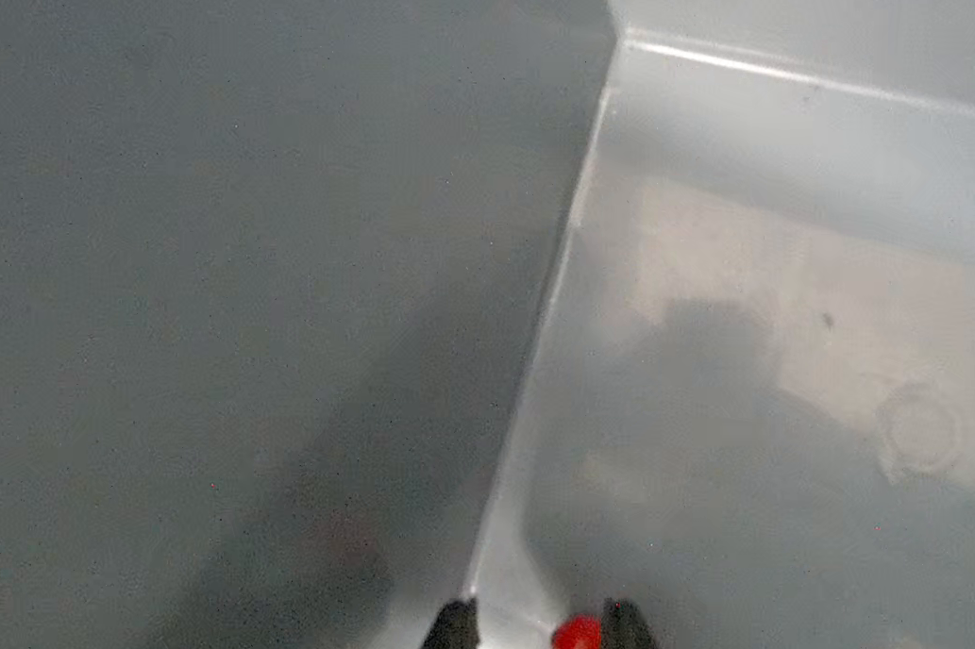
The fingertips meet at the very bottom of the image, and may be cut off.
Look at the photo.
Q1. Left or right of the claw is the grey bin at column 750, row 176?
A1. Right.

Q2. Going by the picture from the wrist, should the gripper shift up or shift down to point at the grey bin at column 750, row 176?
A2. Up.

Q3. Compute the depth of the grey bin at column 750, row 176 in camera coordinates. (in inches) Spell it out.
A3. Four inches.

